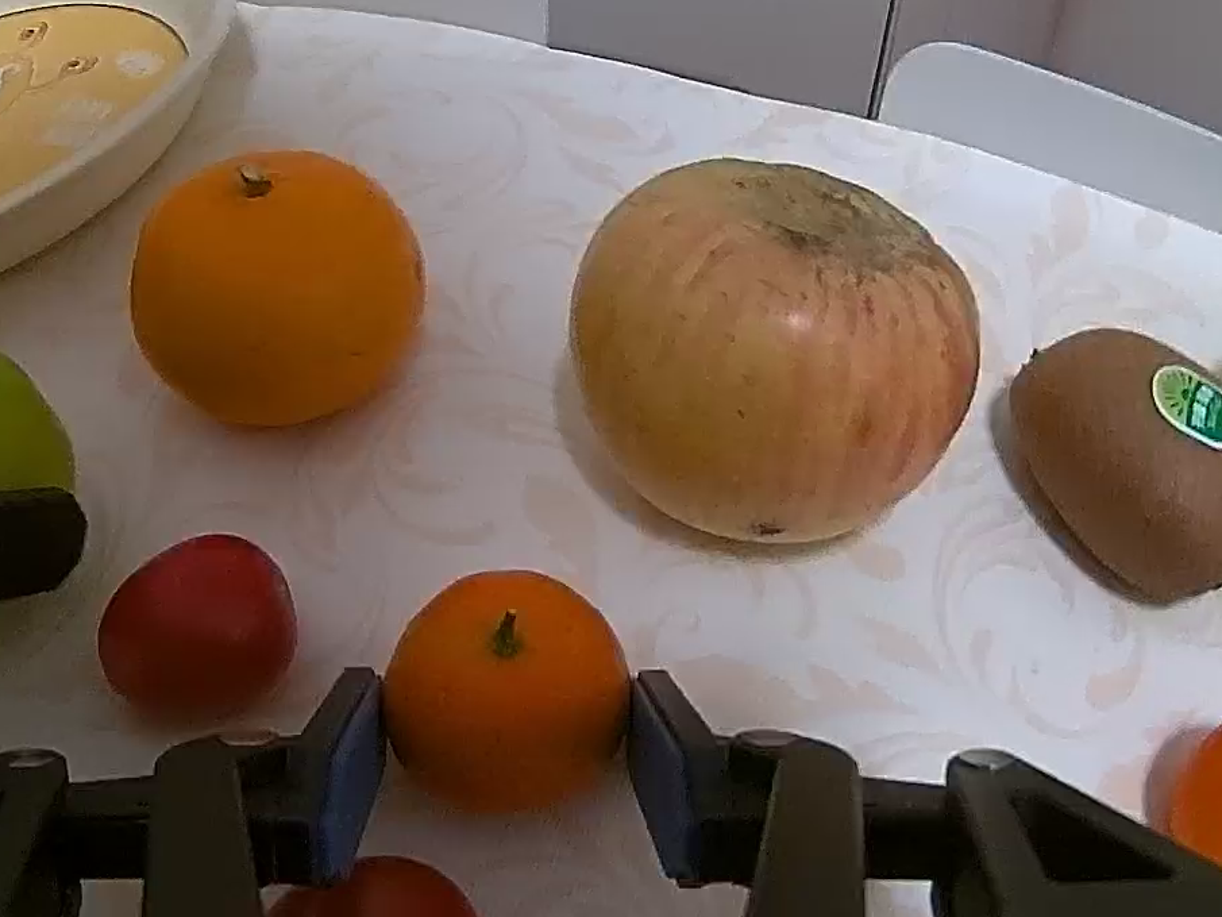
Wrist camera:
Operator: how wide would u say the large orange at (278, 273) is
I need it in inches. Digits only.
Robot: 2.4
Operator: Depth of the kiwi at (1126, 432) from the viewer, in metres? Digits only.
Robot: 0.167
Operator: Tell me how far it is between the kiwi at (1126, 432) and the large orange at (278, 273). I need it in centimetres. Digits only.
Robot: 16.5
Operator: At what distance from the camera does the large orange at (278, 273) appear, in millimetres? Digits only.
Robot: 182
